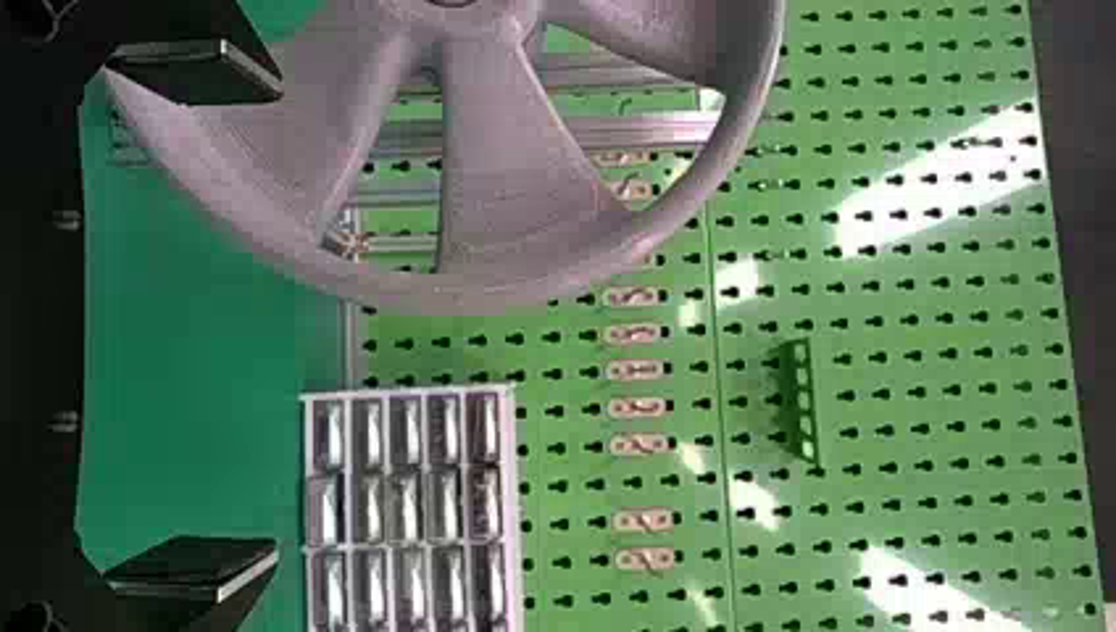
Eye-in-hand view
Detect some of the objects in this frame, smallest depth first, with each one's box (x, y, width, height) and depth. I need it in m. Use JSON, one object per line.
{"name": "gray spoked wheel", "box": [108, 0, 676, 313], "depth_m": 0.250}
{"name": "green perforated panel", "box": [366, 224, 366, 405], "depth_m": 0.754}
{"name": "green slotted bracket", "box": [82, 0, 1021, 632], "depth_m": 0.775}
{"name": "green perforated panel", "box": [711, 3, 392, 626], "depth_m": 0.793}

